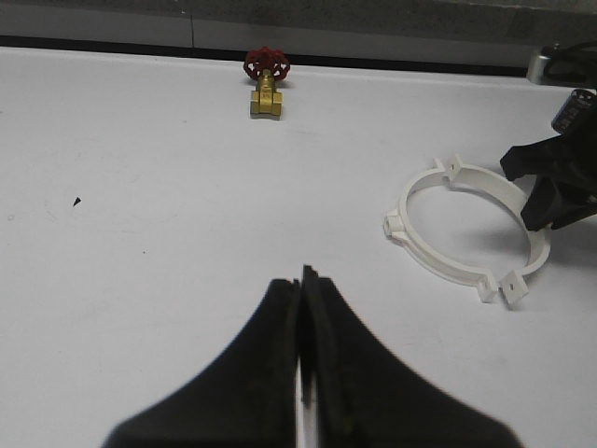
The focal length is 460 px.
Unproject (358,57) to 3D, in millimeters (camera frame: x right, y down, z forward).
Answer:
(76, -186, 585)

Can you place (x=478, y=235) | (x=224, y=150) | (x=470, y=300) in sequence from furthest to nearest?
(x=224, y=150) > (x=478, y=235) > (x=470, y=300)

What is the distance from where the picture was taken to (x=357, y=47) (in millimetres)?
572

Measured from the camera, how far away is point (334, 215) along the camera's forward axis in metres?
0.43

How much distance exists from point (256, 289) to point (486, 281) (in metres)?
0.19

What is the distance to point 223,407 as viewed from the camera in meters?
0.07

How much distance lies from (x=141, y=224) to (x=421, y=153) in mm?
294

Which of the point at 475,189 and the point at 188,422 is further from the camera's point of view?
the point at 475,189

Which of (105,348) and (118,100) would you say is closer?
(105,348)

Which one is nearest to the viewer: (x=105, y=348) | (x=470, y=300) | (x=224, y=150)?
(x=105, y=348)

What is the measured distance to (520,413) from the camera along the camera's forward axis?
1.068ft

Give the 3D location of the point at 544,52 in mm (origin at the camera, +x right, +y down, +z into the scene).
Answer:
(193, -118, 363)

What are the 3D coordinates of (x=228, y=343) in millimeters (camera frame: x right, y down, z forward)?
(-52, 102, 337)

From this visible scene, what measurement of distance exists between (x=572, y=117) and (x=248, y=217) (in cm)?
37.8

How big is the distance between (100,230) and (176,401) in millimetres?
356

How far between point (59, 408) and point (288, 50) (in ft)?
1.47

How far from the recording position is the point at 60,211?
15.60 inches

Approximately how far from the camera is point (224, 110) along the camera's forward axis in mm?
507

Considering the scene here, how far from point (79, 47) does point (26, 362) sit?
15.26 inches

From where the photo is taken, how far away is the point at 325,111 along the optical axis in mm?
525

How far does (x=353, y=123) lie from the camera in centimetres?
51.6

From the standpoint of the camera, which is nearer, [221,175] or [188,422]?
[188,422]

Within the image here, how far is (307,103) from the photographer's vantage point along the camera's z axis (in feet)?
1.74
